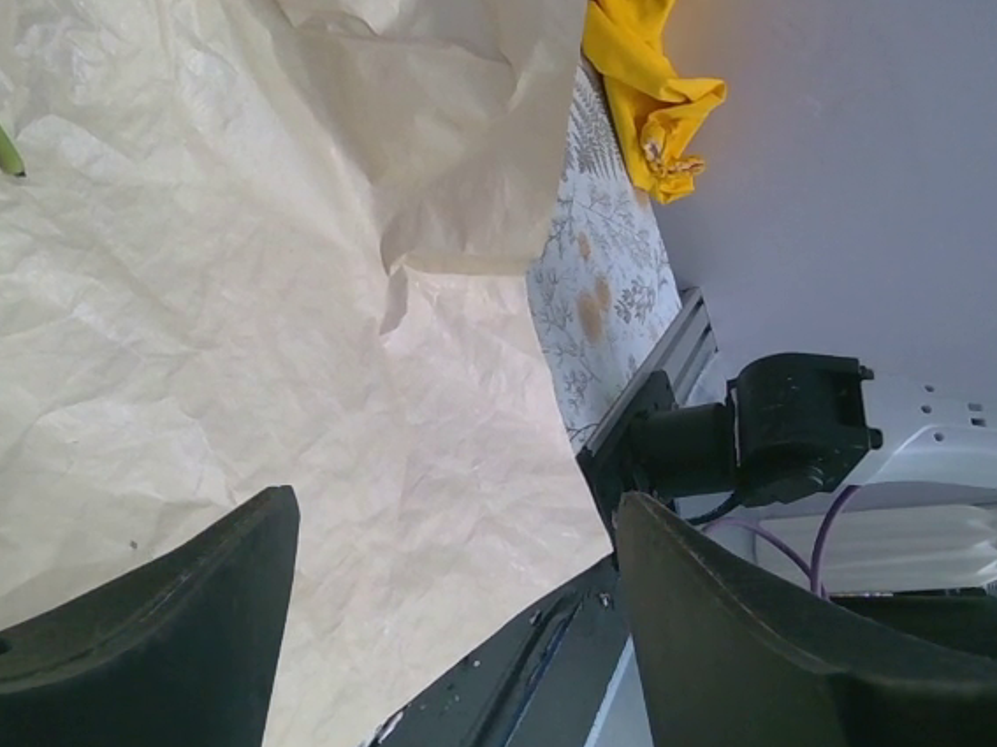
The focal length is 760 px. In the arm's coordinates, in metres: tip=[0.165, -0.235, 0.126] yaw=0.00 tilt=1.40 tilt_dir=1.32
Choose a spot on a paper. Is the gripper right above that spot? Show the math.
Paper: at (46, 357)
Spot straight below the gripper: (124, 563)
Offset right in the picture: about -0.034 m
Offset up in the picture: about 0.050 m
Picture right, in the arm's axes = (cos(yaw), sin(yaw)) = (cos(0.00), sin(0.00)) = (1.000, 0.000)
Picture up, in the arm's axes = (-sin(yaw), cos(yaw)) = (0.000, 1.000)
Move = offset right * picture right + offset up * picture up = -0.034 * (1.000, 0.000) + 0.050 * (0.000, 1.000) = (-0.034, 0.050) m
Target = tip + move = (0.165, -0.235) + (-0.034, 0.050) = (0.131, -0.185) m
Distance to move = sqrt((-0.034)^2 + 0.050^2) = 0.060 m
Lined up (within 0.02 m)? 0.060 >= 0.02, so no
